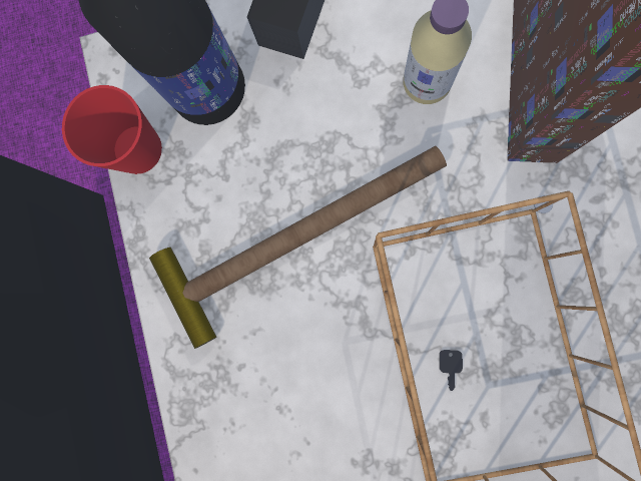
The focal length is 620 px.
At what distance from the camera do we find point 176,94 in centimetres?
58.5

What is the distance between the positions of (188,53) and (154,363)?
34.0 centimetres

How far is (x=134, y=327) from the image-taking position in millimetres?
1439

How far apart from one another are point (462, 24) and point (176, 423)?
48.8 centimetres

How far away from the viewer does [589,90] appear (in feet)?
1.44

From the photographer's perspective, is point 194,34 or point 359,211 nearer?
point 194,34

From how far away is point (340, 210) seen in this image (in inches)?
25.51

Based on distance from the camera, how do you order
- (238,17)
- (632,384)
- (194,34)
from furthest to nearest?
(238,17) → (632,384) → (194,34)

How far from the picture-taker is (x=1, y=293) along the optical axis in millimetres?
940

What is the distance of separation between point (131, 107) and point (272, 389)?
1.091 ft

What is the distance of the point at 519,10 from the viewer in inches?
25.66

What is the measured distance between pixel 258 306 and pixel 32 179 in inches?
27.08

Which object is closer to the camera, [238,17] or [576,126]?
[576,126]

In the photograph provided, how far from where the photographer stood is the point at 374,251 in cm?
66.3

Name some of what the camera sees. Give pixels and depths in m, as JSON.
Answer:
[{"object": "key", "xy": [451, 365], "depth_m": 0.648}, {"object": "hammer", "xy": [280, 244], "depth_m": 0.649}, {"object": "cup", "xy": [110, 131], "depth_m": 0.674}, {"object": "bottle", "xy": [437, 51], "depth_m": 0.548}]

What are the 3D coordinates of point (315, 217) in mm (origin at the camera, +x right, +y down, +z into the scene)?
(-5, -24, 650)

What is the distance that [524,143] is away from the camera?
598 millimetres

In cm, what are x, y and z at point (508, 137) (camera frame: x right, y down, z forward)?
(19.9, -10.9, 66.7)
